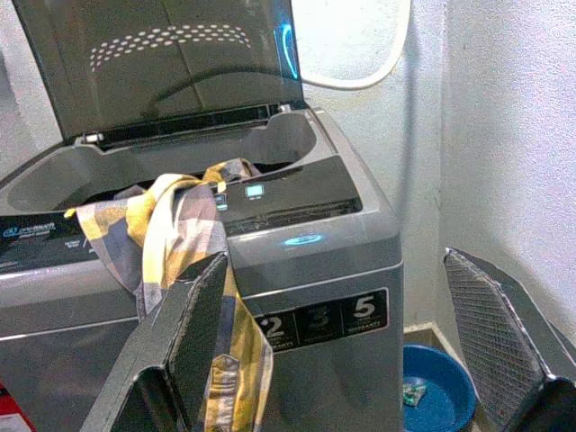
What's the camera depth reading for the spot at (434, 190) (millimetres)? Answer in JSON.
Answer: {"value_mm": 906}
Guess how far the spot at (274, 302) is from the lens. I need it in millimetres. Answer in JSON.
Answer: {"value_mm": 318}
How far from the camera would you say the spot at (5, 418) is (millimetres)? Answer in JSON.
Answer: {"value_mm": 350}
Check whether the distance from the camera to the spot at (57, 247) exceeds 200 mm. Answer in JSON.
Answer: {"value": true}
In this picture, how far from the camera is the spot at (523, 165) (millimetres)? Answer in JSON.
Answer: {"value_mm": 596}
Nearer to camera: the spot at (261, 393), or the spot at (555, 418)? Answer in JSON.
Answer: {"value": "spot at (555, 418)"}
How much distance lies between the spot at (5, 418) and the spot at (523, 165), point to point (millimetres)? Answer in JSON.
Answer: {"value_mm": 754}
